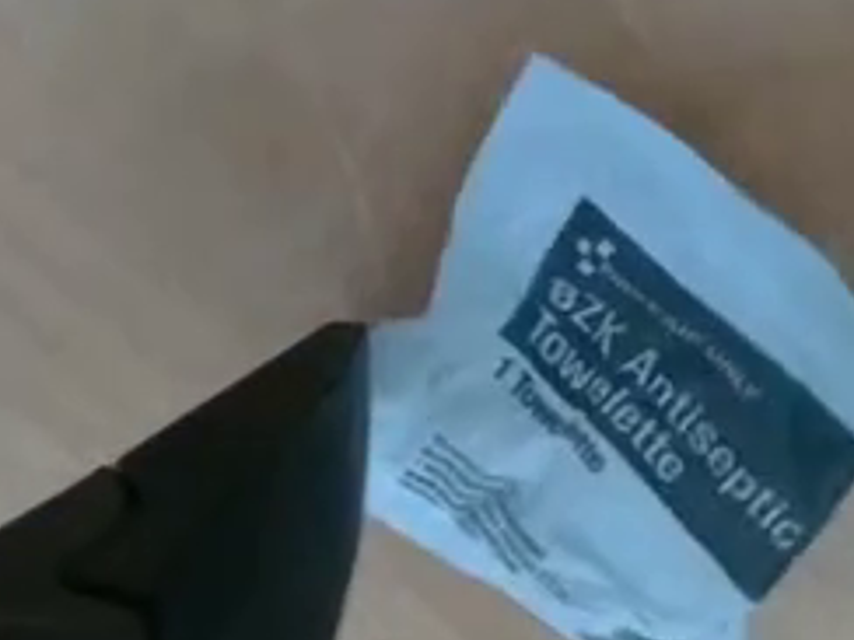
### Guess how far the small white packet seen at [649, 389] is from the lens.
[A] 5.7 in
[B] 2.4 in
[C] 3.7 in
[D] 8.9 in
[C] 3.7 in

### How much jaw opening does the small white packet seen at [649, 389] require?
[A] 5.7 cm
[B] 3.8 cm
[B] 3.8 cm

